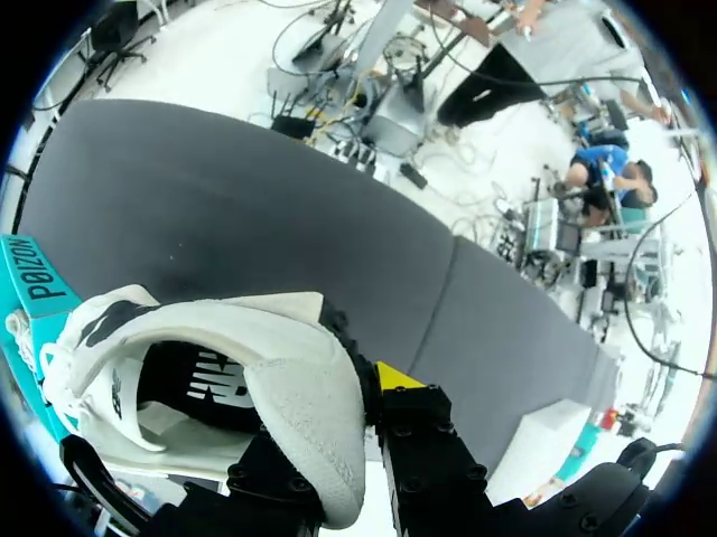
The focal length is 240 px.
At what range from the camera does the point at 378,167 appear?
996 mm

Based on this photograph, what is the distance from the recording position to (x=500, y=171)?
4.722ft

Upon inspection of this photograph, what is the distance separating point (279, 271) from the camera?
30.3 cm

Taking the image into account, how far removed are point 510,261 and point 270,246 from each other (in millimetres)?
1578

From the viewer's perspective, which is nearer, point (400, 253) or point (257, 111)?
point (400, 253)

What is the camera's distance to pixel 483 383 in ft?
1.357

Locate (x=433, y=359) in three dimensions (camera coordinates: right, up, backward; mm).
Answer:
(123, -144, -373)

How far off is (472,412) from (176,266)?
0.605m

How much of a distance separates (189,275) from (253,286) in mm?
98

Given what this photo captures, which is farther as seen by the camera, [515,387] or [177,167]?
[515,387]

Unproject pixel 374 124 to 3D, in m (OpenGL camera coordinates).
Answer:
(0.062, 0.660, -0.885)

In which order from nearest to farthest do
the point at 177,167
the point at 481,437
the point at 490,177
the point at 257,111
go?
the point at 177,167
the point at 481,437
the point at 257,111
the point at 490,177

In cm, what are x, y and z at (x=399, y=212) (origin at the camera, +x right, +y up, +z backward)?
(6.0, 9.8, -35.4)

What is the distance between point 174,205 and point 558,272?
88.60 inches

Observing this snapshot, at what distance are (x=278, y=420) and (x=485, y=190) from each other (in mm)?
1704

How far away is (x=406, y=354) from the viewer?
0.358 m

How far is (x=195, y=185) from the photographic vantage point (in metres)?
0.264

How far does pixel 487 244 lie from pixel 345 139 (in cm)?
107.5

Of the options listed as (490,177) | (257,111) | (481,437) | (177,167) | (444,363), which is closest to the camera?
(177,167)

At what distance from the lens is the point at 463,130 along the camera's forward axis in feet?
4.397

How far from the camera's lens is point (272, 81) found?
72.8cm

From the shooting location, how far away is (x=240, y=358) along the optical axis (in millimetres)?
73
